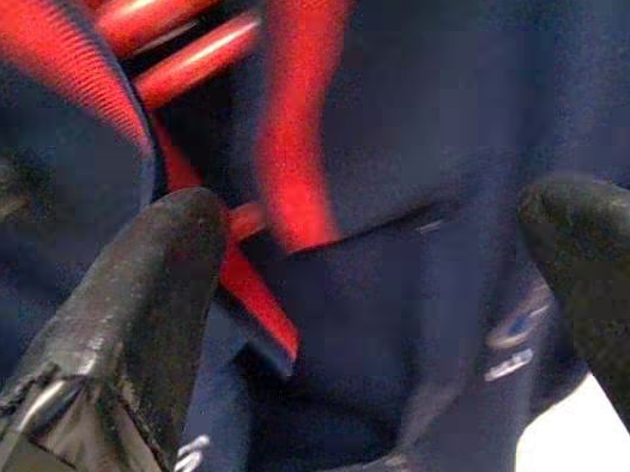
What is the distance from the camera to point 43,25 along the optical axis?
8.5cm

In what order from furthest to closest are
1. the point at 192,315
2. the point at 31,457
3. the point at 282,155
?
1. the point at 282,155
2. the point at 192,315
3. the point at 31,457

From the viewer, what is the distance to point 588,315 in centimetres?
8.0

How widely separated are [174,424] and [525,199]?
0.078 meters

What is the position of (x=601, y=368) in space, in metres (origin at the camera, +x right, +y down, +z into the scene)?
(0.045, 0.021, 0.074)

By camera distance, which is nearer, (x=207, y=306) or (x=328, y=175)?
(x=207, y=306)

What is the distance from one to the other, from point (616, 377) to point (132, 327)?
0.070 meters

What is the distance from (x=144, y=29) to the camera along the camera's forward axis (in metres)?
0.103

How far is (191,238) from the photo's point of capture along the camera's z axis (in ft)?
0.266

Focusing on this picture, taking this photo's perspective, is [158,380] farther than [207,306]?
No

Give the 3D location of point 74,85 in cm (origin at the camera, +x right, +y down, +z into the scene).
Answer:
(-4.7, -2.9, 9.5)

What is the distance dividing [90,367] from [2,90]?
67 mm

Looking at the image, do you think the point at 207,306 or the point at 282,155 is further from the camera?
the point at 282,155

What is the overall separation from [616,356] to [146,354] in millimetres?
69

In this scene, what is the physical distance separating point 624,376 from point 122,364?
0.070m

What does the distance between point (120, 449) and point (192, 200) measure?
4.3 cm

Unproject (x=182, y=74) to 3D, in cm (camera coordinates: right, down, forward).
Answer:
(-2.9, -3.6, 10.8)

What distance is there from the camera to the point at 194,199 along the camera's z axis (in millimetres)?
88

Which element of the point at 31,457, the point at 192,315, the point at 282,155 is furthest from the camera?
the point at 282,155

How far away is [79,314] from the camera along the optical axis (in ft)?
0.201

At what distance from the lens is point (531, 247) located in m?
0.097

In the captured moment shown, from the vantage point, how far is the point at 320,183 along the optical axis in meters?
0.136

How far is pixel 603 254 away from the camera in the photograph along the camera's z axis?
0.075 metres
